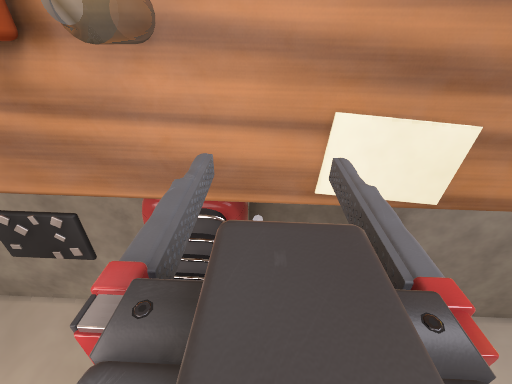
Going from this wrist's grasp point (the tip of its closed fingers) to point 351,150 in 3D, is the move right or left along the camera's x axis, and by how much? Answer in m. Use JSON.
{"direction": "right", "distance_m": 0.085}

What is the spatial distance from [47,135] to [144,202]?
2.538 ft

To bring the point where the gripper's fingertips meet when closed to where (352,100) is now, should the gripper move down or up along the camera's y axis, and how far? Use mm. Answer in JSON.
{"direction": "up", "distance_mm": 66}

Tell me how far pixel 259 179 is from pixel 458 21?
20.8 centimetres

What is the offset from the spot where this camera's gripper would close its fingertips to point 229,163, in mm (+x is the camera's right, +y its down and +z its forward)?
(-39, -13, 88)

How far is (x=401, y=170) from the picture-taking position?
25.0 cm

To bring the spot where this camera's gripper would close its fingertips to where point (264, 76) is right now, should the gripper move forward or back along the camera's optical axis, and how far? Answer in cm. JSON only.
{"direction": "forward", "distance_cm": 4.3}

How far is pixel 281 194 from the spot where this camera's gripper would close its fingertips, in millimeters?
110

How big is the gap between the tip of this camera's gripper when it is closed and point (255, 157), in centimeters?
8.6

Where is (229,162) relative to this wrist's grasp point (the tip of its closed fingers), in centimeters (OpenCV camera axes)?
(-3.9, -1.4, 8.8)

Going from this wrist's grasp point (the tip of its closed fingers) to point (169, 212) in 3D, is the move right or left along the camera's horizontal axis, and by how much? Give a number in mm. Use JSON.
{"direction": "left", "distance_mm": 49}

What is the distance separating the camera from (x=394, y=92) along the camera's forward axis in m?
0.213

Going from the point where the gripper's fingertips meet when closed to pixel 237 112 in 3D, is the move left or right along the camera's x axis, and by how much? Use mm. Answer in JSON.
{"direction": "left", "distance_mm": 29}

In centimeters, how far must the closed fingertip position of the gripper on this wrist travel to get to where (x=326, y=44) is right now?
11.6

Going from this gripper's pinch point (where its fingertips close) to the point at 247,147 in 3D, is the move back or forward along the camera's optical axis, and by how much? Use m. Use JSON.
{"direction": "forward", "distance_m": 0.078}

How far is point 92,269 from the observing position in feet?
5.035

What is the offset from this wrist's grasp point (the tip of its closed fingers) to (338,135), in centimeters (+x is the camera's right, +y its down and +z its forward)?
(6.9, -3.7, 6.6)

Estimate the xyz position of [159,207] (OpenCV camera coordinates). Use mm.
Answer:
(-44, 7, 108)

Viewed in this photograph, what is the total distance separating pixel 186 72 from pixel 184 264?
2.688 ft

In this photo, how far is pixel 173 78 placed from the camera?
8.41 inches
